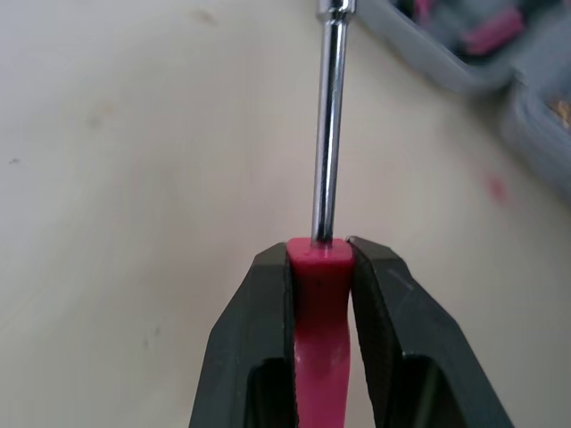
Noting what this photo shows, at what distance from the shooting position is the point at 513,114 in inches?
5.47

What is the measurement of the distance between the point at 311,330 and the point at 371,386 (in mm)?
20

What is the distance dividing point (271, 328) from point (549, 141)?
0.445ft

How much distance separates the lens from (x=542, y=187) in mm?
145

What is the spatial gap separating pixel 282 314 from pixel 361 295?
0.02m

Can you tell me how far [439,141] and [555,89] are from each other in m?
0.05

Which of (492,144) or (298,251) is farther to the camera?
(492,144)

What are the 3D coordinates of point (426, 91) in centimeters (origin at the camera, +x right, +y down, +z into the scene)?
(6.1, -5.6, 15.7)

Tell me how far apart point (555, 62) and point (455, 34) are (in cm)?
4.2

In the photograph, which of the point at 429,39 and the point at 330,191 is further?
the point at 429,39

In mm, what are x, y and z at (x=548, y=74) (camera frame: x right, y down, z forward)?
(106, -58, 144)

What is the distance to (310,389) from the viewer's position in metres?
0.10

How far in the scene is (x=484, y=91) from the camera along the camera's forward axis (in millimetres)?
149

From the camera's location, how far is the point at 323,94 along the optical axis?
3.29 inches

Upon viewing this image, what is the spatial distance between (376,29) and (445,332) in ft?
0.48

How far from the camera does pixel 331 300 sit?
0.09 m

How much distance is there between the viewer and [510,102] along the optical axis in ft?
0.46

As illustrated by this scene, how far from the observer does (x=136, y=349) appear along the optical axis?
0.14 m

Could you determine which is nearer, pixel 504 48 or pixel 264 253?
pixel 264 253

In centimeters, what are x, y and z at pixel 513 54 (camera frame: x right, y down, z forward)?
(9.2, -6.6, 14.3)

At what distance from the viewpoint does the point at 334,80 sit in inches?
3.23
